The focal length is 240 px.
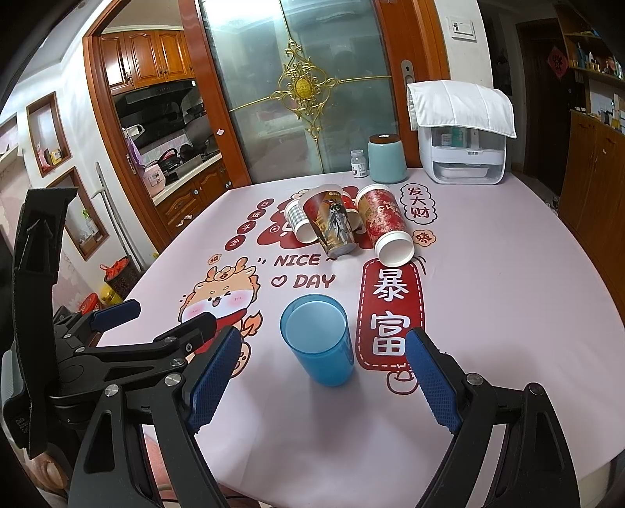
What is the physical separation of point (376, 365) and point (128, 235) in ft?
5.80

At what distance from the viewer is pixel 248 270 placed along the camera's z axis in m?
0.48

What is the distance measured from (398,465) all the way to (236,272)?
0.45 metres

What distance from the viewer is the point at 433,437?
0.630ft

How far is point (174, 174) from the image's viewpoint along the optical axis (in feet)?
4.89

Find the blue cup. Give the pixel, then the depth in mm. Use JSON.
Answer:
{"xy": [317, 343], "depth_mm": 210}

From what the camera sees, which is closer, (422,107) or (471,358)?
(471,358)

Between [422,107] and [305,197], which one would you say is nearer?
[305,197]

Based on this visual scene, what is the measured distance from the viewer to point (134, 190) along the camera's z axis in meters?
1.04

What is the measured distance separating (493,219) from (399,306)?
34.0 centimetres

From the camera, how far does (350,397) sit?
0.25 metres

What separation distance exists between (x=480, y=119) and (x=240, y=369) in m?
0.74

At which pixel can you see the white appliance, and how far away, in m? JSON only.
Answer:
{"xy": [464, 155], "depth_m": 0.511}

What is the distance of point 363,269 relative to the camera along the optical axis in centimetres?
41.1

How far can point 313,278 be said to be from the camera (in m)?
0.42

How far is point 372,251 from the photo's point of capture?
1.451 ft

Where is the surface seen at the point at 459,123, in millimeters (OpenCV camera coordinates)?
(338, -359, 445)

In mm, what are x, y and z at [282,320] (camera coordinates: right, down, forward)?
(-41, 53, 235)

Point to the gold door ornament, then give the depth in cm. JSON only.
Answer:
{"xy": [302, 83], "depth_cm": 63.4}

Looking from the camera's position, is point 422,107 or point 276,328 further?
point 422,107
